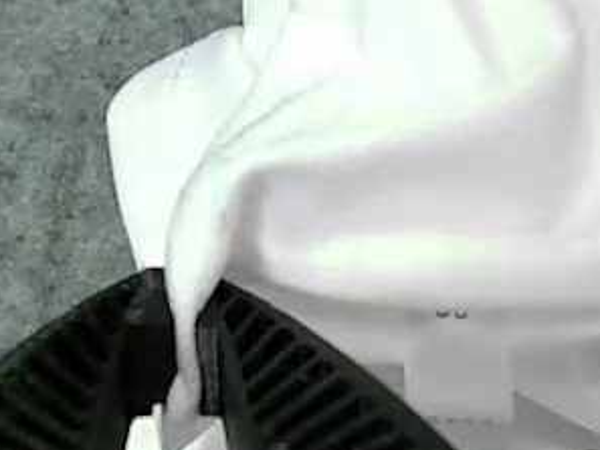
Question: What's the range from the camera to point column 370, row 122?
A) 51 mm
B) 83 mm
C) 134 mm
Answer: C)

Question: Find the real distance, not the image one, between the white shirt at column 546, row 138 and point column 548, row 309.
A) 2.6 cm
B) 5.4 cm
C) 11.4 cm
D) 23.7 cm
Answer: A)

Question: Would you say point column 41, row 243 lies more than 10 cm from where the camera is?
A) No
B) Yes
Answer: B)

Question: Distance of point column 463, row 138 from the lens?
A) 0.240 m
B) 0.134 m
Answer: B)

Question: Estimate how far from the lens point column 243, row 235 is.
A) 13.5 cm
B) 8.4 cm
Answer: A)

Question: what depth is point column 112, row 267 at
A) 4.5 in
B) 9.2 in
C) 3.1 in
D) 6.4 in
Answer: D)

